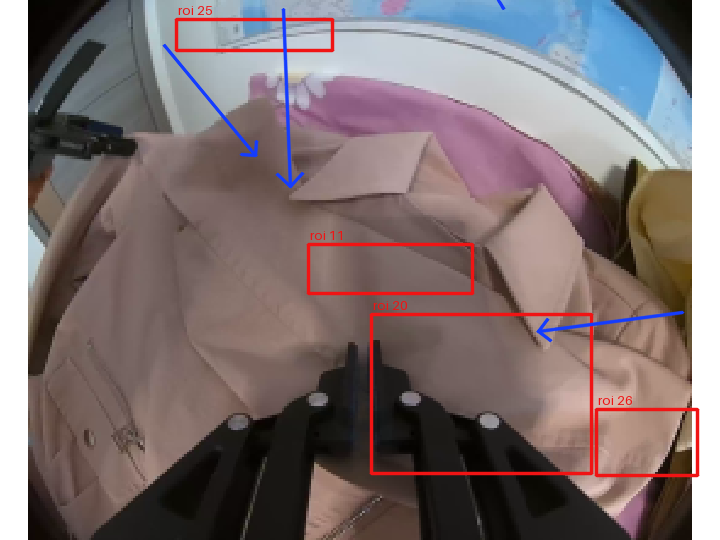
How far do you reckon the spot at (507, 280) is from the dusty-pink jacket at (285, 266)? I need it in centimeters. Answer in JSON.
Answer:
{"answer_cm": 12.5}
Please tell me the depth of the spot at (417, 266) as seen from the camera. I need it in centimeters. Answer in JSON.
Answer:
{"answer_cm": 14.1}
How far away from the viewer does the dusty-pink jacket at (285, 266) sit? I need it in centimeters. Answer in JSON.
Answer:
{"answer_cm": 14.1}
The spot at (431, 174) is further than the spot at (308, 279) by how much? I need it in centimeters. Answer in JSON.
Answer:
{"answer_cm": 6.2}
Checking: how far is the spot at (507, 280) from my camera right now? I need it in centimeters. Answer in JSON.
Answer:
{"answer_cm": 12.5}
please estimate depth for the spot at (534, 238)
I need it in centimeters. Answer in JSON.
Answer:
{"answer_cm": 13.5}
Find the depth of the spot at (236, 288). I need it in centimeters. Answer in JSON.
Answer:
{"answer_cm": 13.0}
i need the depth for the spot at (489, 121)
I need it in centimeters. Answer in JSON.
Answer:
{"answer_cm": 18.7}
